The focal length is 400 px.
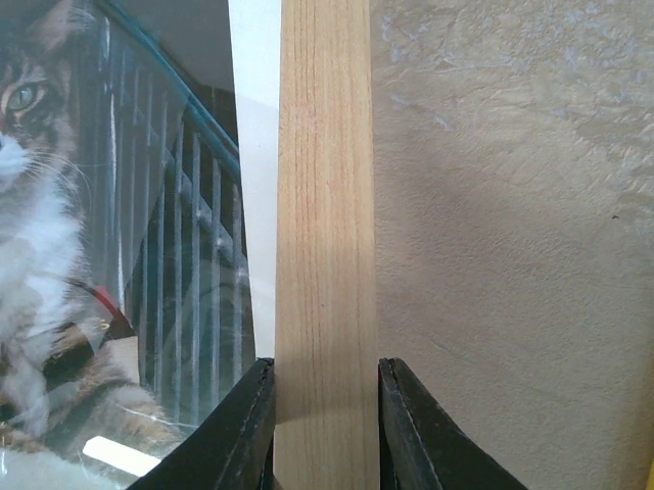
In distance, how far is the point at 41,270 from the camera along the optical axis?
146 millimetres

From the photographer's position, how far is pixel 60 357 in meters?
0.14

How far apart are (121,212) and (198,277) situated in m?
0.04

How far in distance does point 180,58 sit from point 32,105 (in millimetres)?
63

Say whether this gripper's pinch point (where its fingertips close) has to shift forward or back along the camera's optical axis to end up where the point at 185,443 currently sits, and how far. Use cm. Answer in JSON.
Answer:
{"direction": "back", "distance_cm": 3.8}

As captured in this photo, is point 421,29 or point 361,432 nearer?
point 361,432

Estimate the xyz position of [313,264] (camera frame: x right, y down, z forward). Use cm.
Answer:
(-0.3, 0.5, 9.0)

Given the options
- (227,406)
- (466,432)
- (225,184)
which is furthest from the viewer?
(225,184)

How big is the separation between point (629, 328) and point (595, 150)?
0.187ft

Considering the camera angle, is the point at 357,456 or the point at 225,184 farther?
the point at 225,184

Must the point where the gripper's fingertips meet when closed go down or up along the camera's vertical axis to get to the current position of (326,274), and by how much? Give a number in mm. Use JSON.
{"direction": "up", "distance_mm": 26}

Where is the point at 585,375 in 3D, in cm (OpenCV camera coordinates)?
(7.8, 4.0, 12.0)

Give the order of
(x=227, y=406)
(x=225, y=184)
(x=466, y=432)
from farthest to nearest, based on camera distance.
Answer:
1. (x=225, y=184)
2. (x=466, y=432)
3. (x=227, y=406)

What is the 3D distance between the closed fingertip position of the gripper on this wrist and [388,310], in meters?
0.04

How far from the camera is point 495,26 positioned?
141 millimetres

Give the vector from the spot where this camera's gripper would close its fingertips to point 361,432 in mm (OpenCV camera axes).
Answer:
(6, 6, -14)

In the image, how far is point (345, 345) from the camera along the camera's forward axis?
8.6cm

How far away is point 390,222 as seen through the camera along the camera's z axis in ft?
0.44

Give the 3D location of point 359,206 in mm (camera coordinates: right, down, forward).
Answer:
(7, -8, 92)

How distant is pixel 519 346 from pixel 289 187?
8.7 cm

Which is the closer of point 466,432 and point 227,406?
point 227,406

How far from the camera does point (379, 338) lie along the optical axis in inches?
5.05

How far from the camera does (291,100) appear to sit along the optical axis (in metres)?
0.10

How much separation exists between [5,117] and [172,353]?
0.12 metres

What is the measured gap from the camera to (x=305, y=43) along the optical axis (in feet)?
0.33

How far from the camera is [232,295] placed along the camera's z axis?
5.32 inches

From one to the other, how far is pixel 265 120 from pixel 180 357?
8.7 centimetres
